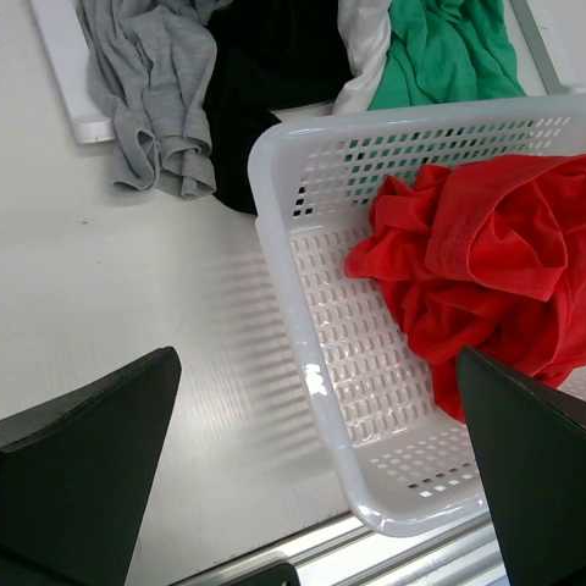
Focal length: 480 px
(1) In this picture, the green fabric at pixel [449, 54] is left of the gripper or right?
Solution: Right
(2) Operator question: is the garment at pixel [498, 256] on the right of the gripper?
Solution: Yes
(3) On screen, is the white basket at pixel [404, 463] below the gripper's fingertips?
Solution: Yes
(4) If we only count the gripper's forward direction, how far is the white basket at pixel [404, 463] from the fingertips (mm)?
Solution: 45 mm
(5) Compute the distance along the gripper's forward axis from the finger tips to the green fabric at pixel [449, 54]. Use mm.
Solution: 373 mm
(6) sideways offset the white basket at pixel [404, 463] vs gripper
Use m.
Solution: Right by 0.061 m
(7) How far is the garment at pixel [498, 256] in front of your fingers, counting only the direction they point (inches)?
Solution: 5.6 in
